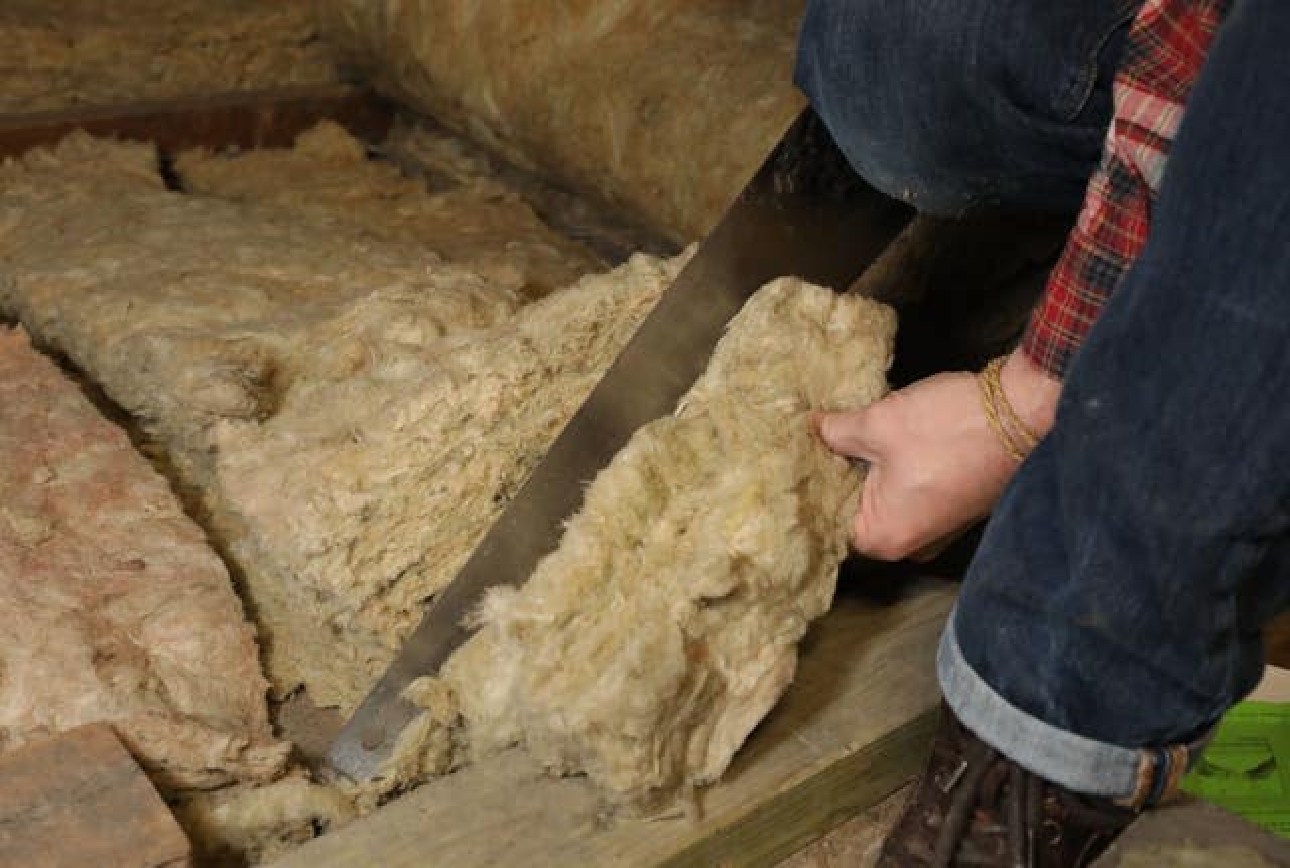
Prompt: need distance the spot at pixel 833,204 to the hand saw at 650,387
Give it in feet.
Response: 0.5

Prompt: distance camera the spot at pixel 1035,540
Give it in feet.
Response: 3.5

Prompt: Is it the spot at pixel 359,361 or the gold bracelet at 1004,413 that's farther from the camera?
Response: spot at pixel 359,361

